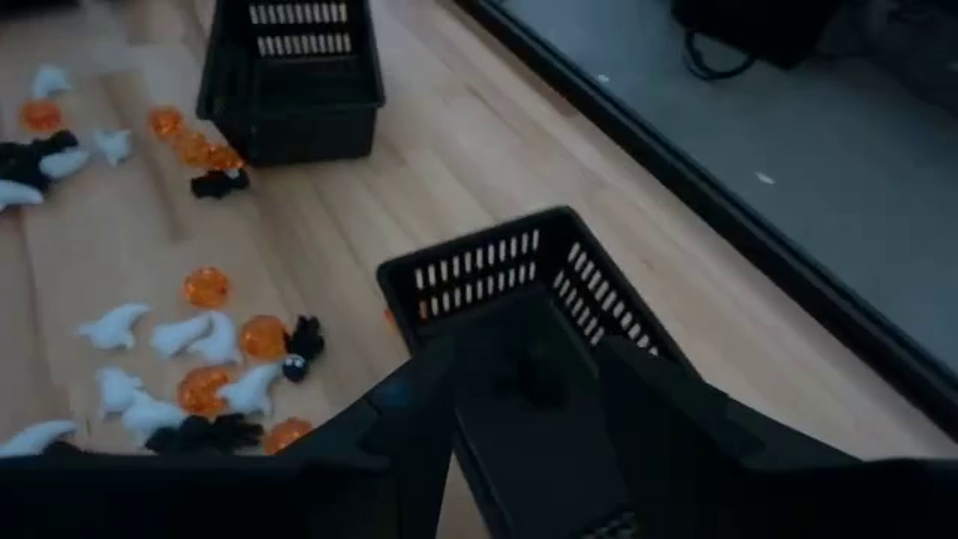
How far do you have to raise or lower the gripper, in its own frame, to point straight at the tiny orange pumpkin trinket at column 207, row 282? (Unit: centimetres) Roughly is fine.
Down: 5 centimetres.

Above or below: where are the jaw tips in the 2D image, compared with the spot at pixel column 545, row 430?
Above.

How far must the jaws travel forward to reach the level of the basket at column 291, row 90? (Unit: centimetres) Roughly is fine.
31 centimetres.

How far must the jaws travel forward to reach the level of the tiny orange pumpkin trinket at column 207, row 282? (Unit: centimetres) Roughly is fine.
16 centimetres.

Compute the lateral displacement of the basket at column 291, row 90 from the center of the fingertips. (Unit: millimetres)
Left: 164 millimetres.

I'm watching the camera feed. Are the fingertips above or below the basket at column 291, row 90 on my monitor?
Below.

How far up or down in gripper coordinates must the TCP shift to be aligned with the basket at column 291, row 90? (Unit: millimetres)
Up: 54 millimetres.

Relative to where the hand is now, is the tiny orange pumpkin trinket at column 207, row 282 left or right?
Left.

